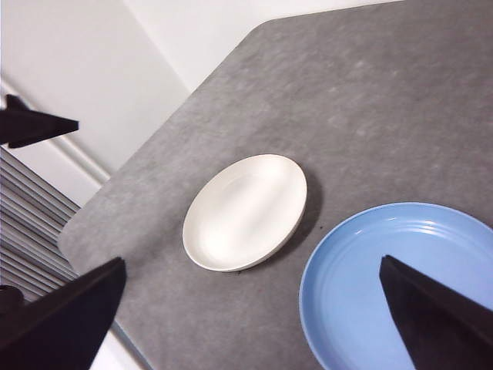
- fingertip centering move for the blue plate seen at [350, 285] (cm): 10 right; 16 down
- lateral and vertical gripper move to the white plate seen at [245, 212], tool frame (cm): 1 left; 15 down
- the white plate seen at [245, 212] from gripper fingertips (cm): 39
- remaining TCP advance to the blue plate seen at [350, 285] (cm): 20
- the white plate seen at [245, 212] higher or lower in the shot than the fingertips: higher
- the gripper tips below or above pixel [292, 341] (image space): above
